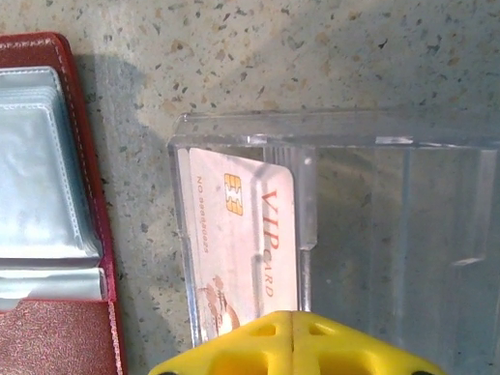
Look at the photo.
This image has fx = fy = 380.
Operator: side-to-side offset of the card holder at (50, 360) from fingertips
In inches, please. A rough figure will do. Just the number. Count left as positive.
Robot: +4
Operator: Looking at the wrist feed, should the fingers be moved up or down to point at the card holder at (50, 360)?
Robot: down
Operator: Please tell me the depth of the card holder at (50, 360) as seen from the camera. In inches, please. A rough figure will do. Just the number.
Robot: 6
